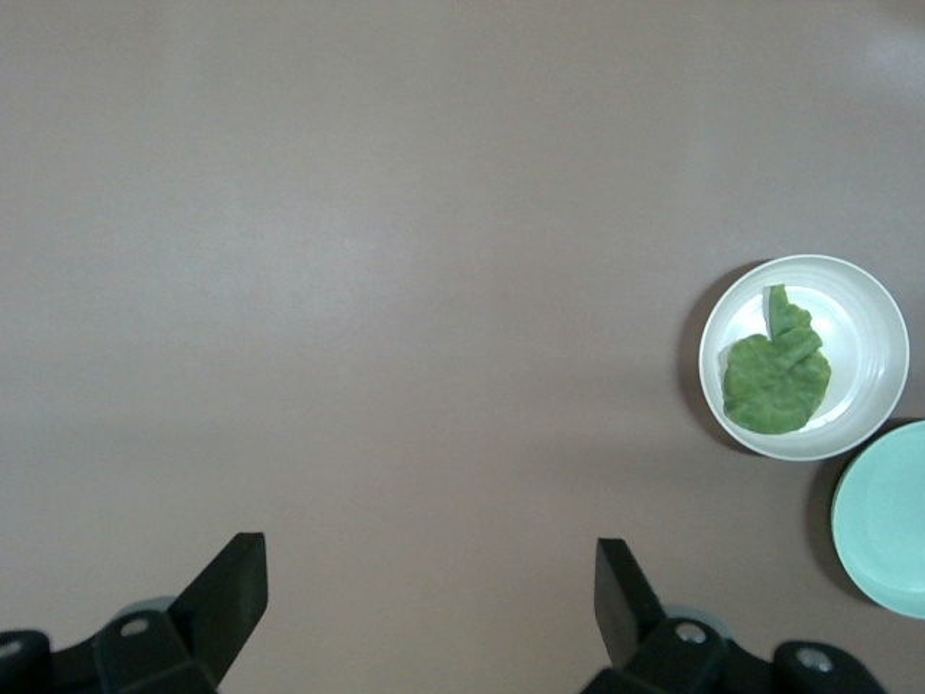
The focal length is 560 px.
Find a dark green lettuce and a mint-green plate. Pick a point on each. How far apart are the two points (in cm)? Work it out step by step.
Dark green lettuce: pixel (775, 379), depth ≈ 53.6 cm
Mint-green plate: pixel (878, 506), depth ≈ 55.5 cm
Difference across the image ≈ 17.1 cm
Depth difference = 55.5 − 53.6 = 1.9 cm
Distance = √(difference across the image² + depth difference²) = √(17.1² + 1.9²) = 17.2 cm
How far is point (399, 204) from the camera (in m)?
0.56
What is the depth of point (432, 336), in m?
0.56
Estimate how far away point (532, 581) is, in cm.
57.8
